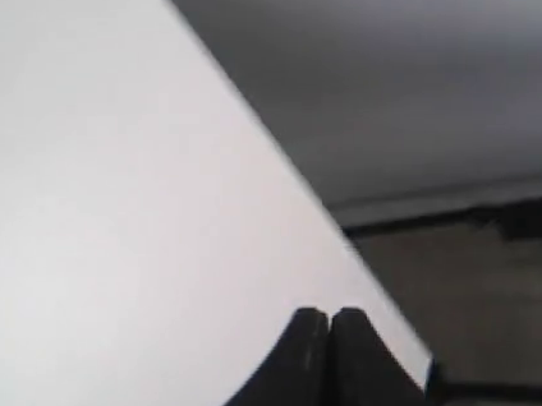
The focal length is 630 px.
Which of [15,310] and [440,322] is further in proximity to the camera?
[440,322]

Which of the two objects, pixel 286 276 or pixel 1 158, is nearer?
pixel 1 158

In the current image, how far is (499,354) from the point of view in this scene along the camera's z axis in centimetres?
264.8

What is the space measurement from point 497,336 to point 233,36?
7.108ft

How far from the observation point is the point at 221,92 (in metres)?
0.467

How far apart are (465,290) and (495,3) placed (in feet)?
6.406

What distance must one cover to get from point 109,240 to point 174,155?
80 mm

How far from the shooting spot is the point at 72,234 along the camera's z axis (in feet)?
1.117

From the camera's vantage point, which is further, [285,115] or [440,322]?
[440,322]

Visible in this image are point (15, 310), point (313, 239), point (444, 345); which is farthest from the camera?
point (444, 345)

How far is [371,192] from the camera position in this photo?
1.111 m

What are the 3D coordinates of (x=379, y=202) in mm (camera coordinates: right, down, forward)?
(195, -1, 1126)

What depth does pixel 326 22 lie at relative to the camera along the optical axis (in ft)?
2.983

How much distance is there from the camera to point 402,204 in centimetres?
109.7

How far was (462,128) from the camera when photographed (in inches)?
37.43

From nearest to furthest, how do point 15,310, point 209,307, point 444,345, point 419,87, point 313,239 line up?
1. point 15,310
2. point 209,307
3. point 313,239
4. point 419,87
5. point 444,345

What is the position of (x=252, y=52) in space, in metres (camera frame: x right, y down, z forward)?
(-0.028, -0.234, 0.991)

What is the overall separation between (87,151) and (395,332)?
1.196 ft

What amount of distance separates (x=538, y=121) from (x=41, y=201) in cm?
76.8

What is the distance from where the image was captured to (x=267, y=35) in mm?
959

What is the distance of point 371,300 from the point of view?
57.6 centimetres

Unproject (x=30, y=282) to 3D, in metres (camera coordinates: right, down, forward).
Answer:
(-0.116, 0.039, 0.316)

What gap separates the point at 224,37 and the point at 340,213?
1.282 ft
